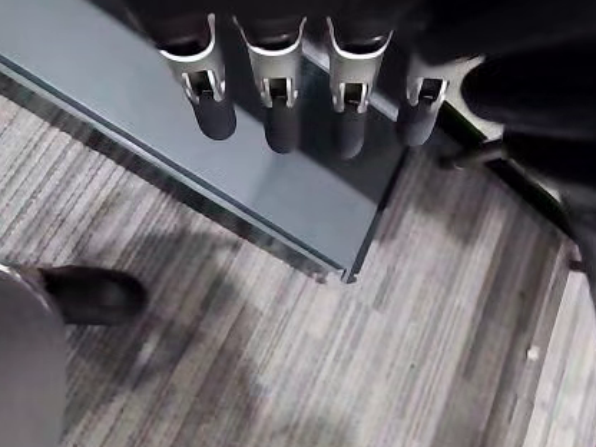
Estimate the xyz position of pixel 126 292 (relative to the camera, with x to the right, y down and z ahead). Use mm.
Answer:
(-212, 88, 560)

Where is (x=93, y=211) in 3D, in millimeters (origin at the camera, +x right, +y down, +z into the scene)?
(-256, -14, 577)

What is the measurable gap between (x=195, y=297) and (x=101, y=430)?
19.4cm

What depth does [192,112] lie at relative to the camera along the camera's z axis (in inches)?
19.49

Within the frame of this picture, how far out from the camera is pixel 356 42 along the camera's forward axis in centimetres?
12.3

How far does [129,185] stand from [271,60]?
0.514 m

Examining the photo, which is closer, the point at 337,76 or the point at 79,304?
the point at 337,76

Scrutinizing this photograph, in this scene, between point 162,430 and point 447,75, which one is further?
point 162,430

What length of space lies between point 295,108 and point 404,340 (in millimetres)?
649

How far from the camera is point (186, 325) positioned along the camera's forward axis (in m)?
0.600

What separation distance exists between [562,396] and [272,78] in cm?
100.9

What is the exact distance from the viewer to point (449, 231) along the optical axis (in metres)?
0.807

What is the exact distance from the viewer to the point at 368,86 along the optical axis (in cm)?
14.2

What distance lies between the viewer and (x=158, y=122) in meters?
0.480

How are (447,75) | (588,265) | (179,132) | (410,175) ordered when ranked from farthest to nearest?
(410,175) → (179,132) → (447,75) → (588,265)

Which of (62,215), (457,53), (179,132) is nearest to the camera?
(457,53)

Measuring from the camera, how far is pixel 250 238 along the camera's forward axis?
0.652 m

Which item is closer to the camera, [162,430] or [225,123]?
[225,123]

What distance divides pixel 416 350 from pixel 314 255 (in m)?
0.329

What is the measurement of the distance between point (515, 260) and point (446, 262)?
0.185 m

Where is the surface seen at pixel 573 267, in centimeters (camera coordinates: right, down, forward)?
(62.3, 9.8, 93.9)

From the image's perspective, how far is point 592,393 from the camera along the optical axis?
2.975 ft

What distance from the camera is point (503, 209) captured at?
2.868 feet
